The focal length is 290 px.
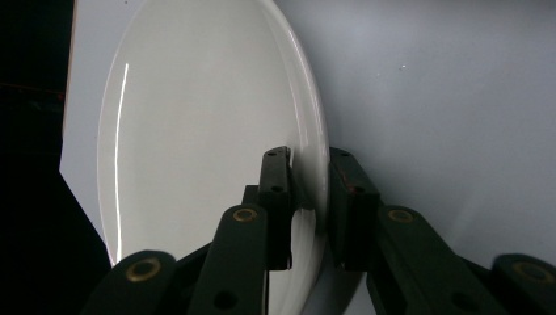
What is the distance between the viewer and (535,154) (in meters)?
0.09

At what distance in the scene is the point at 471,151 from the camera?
102 millimetres

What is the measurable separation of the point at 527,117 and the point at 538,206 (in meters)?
0.03

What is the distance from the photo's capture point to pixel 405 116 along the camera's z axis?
4.55 inches

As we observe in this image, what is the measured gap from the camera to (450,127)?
0.11 meters

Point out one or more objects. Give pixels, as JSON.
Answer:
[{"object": "plate", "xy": [198, 131]}]

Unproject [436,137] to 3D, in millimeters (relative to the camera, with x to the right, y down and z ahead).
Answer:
(61, -8, 109)

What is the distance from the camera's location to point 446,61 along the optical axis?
106 millimetres

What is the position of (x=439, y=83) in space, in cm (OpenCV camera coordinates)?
(6.2, -2.8, 10.8)

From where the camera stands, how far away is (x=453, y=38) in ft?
0.34

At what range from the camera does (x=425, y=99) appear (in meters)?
0.11

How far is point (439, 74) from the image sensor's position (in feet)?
0.35

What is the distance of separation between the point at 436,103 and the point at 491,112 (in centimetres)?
1.8

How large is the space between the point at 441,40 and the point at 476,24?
0.01 m
